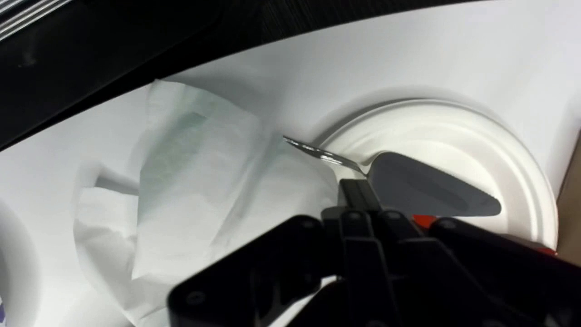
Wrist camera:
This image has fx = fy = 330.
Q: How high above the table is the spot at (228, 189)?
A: 1.5 inches
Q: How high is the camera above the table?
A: 9.8 inches
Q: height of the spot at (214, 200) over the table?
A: 1.5 inches
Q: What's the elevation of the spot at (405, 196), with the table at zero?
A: 0.7 inches
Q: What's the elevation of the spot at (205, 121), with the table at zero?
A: 0.6 inches
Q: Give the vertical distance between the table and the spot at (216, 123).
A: 0.7 inches
